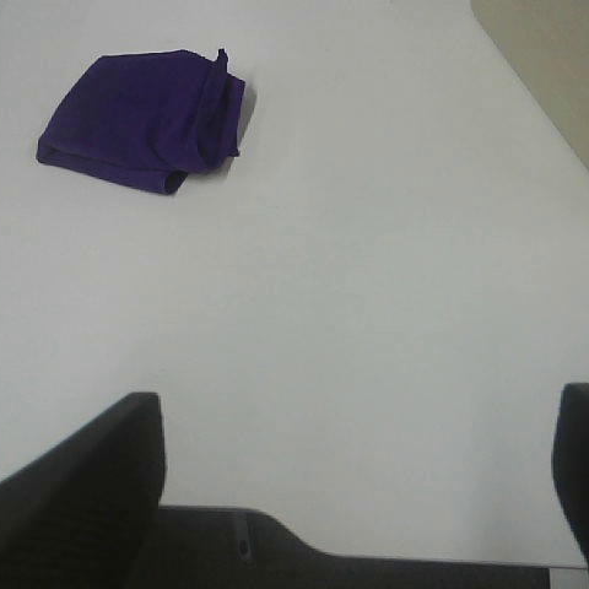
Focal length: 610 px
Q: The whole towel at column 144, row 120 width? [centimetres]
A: 18.3cm
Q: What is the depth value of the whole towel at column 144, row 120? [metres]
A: 0.555m
